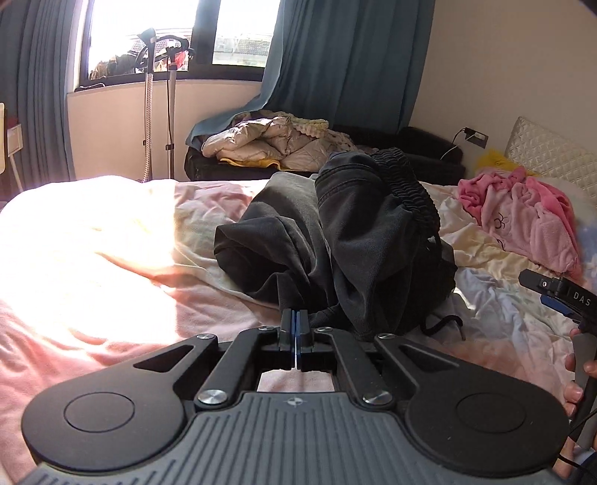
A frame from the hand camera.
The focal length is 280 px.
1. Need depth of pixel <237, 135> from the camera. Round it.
It's roughly 1.2 meters from the lens.
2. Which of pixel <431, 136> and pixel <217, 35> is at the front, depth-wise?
pixel <217, 35>
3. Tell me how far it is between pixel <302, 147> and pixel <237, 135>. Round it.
The distance is about 0.3 meters.
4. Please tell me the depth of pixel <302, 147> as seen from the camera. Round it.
It's about 1.3 meters away.
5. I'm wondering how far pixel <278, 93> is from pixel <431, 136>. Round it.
Around 1.1 meters.
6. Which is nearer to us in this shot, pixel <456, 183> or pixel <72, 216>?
Pixel <72, 216>, by the look of it.
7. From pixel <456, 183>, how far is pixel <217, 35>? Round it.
Somewhere around 1.8 meters.
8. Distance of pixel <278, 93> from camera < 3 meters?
yes
